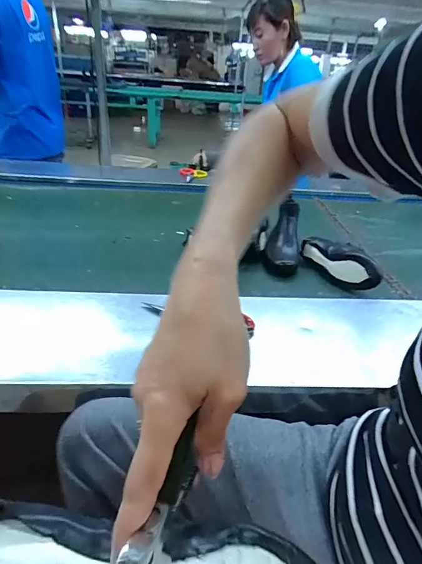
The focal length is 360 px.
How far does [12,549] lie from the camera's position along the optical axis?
22.4 cm

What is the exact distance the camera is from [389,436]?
367mm

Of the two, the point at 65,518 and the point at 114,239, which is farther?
the point at 114,239

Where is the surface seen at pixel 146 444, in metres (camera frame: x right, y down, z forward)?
(-0.035, 0.089, 0.199)

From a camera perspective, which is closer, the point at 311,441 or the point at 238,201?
the point at 238,201

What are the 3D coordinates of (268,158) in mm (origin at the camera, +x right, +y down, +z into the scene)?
(48, -104, 309)

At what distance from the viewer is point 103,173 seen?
140.5 cm

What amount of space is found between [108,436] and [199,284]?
0.307m

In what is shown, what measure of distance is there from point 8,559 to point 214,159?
1842 millimetres

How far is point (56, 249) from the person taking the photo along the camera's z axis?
0.908m

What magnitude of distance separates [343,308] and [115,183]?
3.126ft

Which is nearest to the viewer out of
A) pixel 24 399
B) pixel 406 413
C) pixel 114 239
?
pixel 406 413

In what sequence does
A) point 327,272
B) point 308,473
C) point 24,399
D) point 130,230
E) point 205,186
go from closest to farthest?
point 308,473
point 24,399
point 327,272
point 130,230
point 205,186

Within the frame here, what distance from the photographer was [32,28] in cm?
137.4

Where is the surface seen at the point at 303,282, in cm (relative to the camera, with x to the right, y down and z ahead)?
(21.0, 0.1, 83.2)

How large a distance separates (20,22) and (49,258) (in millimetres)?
1100

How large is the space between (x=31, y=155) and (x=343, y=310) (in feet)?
5.272

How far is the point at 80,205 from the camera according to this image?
46.57 inches

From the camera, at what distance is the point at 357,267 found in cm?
78.2

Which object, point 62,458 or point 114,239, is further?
point 114,239

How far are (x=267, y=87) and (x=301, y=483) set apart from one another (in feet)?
5.461

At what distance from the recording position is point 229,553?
0.232 metres

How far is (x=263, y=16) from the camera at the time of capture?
1.385 m
